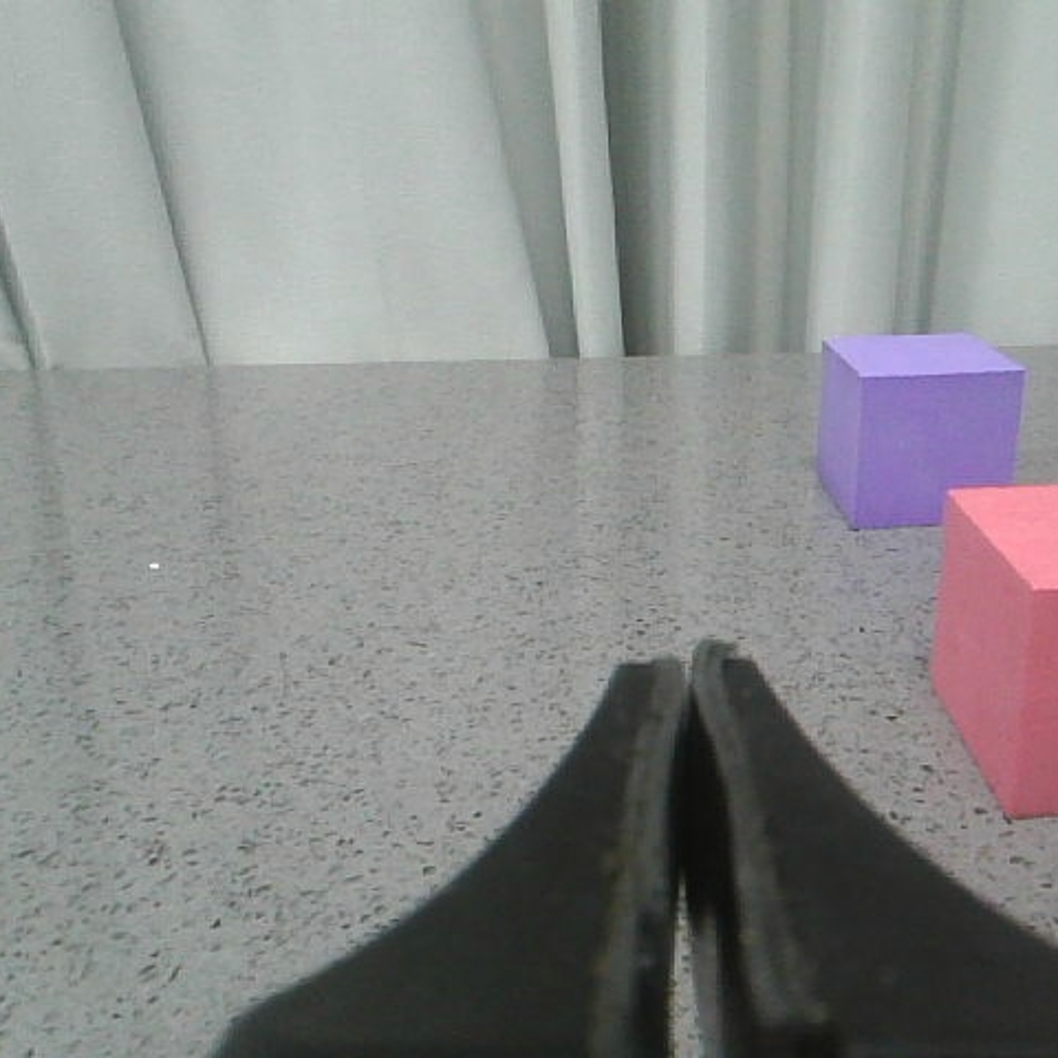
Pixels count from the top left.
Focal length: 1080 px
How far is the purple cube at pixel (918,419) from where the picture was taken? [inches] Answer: 15.4
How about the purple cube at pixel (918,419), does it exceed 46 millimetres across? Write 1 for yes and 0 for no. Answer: 1
